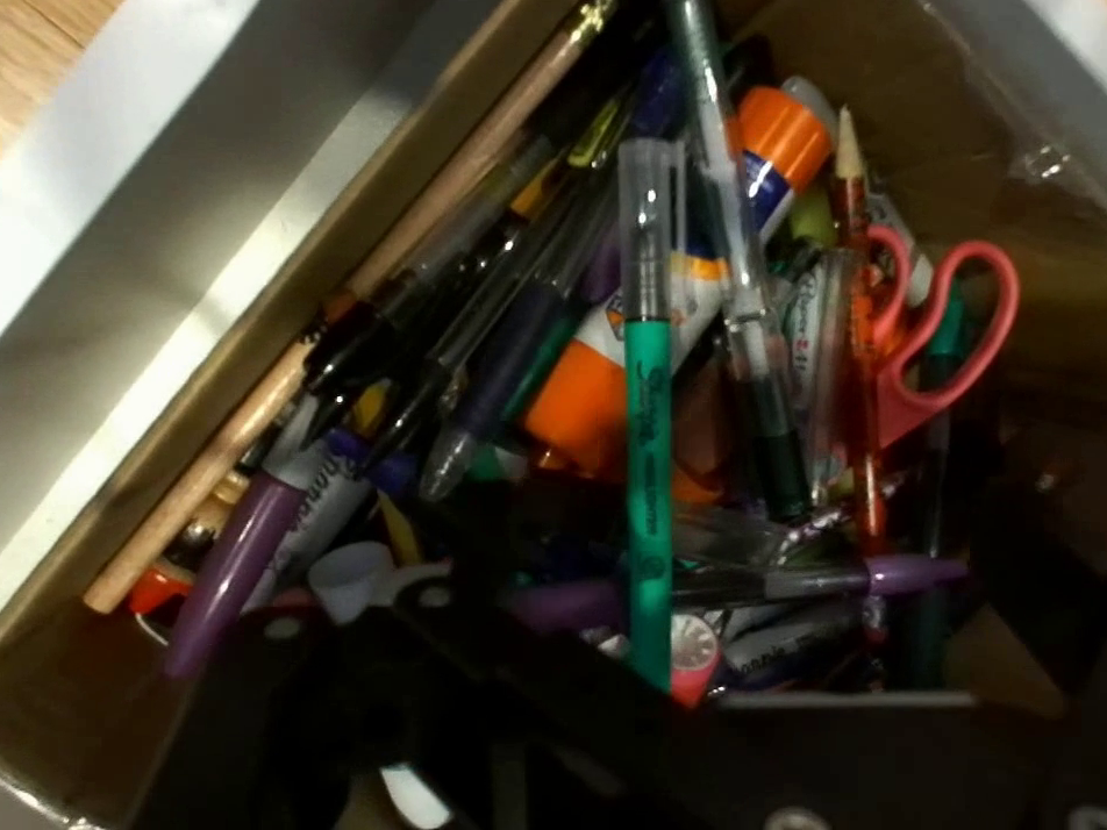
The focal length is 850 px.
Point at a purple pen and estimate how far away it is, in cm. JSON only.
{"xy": [261, 520], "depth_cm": 19.3}
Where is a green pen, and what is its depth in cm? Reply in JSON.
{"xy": [654, 165], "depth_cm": 19.0}
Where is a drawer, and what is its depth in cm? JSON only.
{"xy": [1051, 154], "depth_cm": 18.7}
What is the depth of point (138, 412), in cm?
25.2
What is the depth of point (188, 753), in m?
0.087
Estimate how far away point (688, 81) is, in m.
0.191
